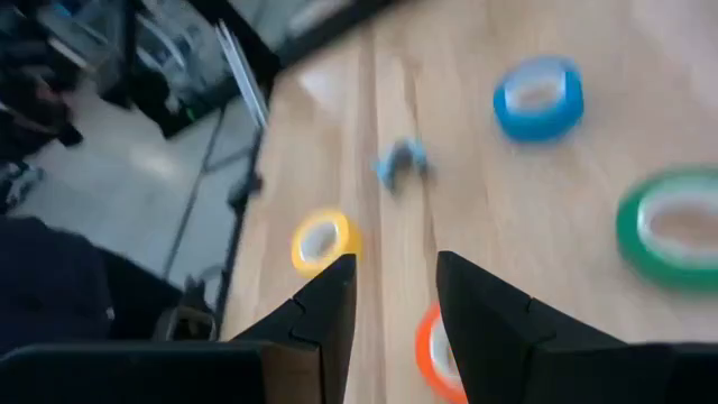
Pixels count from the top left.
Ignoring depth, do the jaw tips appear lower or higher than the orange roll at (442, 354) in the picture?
Higher
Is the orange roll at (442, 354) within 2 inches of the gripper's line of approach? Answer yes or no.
No
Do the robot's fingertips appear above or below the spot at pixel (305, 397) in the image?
Above
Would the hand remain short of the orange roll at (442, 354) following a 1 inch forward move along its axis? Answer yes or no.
Yes
